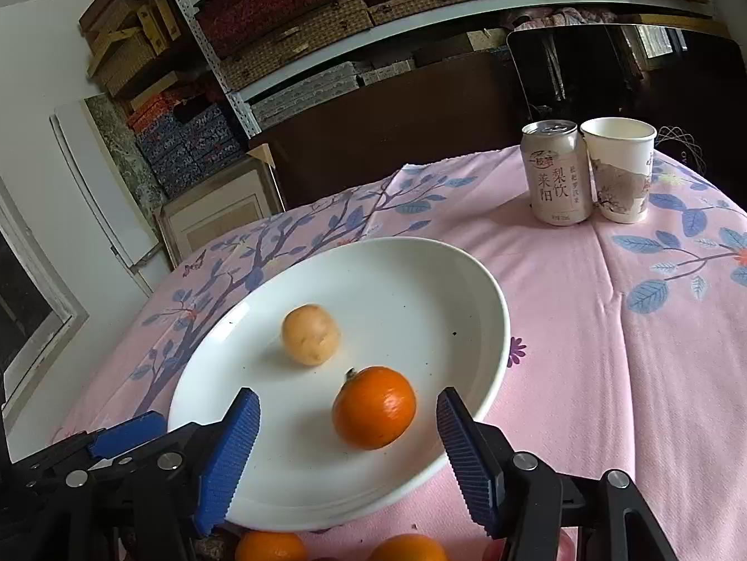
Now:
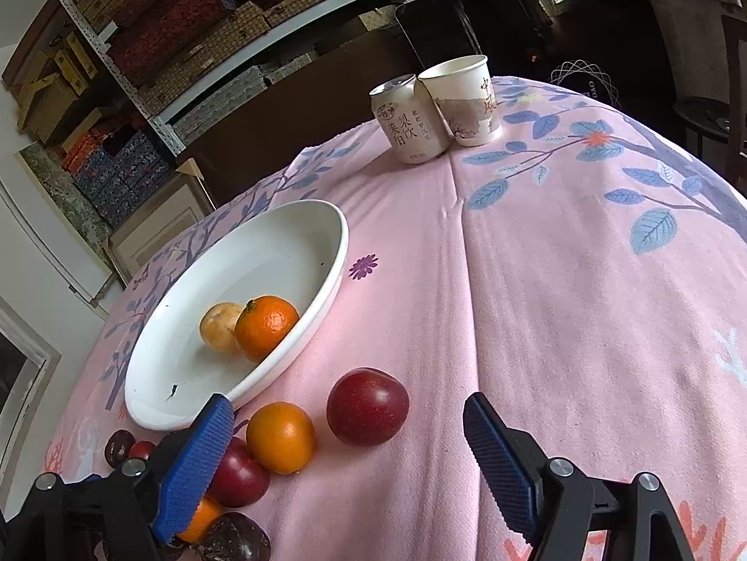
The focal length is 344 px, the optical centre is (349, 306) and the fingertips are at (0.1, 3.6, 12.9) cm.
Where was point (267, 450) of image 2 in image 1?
out of view
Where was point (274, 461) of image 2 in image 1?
out of view
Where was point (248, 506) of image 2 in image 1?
out of view
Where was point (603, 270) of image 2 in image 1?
out of view
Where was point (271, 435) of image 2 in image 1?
out of view
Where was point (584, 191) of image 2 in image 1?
[740, 323]
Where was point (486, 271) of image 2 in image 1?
[652, 401]
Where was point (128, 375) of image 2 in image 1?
[174, 394]
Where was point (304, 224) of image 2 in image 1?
[432, 272]
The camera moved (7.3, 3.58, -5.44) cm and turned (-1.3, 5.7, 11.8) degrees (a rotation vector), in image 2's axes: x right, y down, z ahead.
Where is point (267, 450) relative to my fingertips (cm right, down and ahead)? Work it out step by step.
Same point in image 1: out of view, so can't triangulate
Depth ≈ 15.8 cm
Right of the camera ≈ -4.1 cm
Down from the camera ≈ 7.2 cm
Offset = (right, down, depth) - fingertips = (-4.1, 7.2, 15.8) - (0.1, 3.6, 12.9) = (-4.2, 3.6, 2.9) cm
Between the fingers? no
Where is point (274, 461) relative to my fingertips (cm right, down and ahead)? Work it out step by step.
Same point in image 1: out of view, so can't triangulate
Depth ≈ 15.8 cm
Right of the camera ≈ -3.8 cm
Down from the camera ≈ 7.8 cm
Offset = (right, down, depth) - fingertips = (-3.8, 7.8, 15.8) - (0.1, 3.6, 12.9) = (-3.9, 4.2, 2.9) cm
Between the fingers? no
